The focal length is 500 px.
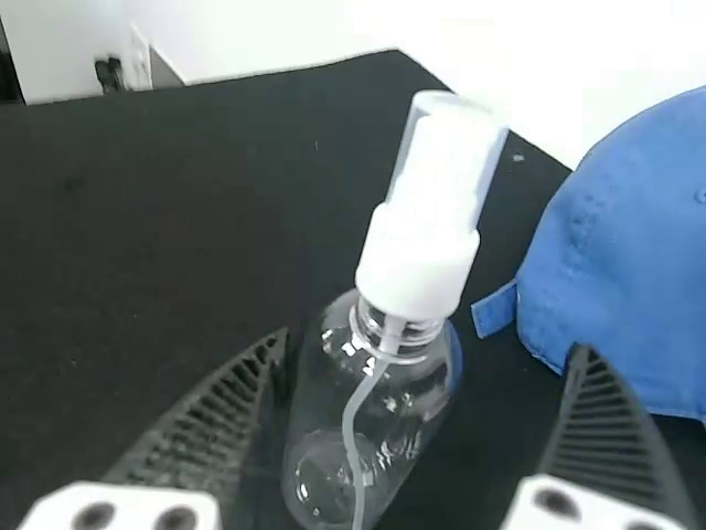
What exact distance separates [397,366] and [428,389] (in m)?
0.011

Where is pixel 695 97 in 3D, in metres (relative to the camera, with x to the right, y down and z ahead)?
(0.146, -0.068, 0.209)

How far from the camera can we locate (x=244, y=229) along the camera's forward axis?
0.270 metres

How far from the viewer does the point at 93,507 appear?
0.074 meters

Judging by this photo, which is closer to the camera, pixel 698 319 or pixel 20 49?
pixel 698 319

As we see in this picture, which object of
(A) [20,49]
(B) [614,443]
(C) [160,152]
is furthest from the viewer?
(A) [20,49]

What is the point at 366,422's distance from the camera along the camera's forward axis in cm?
12.2

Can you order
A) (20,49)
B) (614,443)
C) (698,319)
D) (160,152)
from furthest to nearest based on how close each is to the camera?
(20,49) > (160,152) > (698,319) > (614,443)

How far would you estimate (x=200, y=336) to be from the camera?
8.63 inches

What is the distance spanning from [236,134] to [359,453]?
25.6cm

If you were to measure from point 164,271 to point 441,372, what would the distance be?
167 mm

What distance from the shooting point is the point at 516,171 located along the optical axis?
34.9cm

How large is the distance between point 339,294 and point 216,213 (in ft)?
0.280

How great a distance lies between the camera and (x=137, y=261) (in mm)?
245

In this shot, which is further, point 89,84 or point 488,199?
point 89,84

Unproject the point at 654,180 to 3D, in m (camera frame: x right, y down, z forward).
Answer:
(0.119, -0.030, 0.193)

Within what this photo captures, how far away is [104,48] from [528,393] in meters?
1.565

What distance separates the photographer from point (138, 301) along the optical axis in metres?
0.228

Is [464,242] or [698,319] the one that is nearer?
[464,242]

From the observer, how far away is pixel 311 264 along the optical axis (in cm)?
26.0

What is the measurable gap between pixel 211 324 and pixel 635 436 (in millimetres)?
176

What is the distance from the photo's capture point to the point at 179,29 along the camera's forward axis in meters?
0.943

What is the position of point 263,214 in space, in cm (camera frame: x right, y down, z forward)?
(-4.7, -2.5, 28.1)
